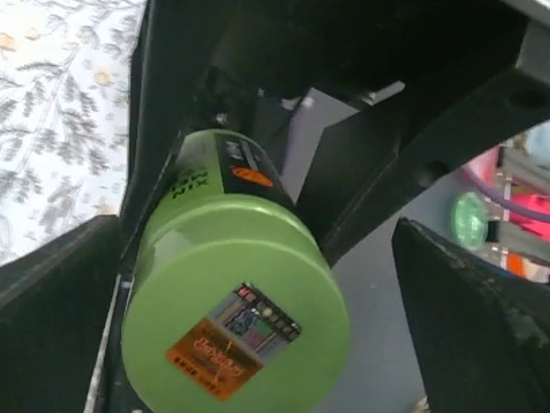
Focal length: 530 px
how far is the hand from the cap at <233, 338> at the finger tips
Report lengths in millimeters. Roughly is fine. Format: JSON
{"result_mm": 42}
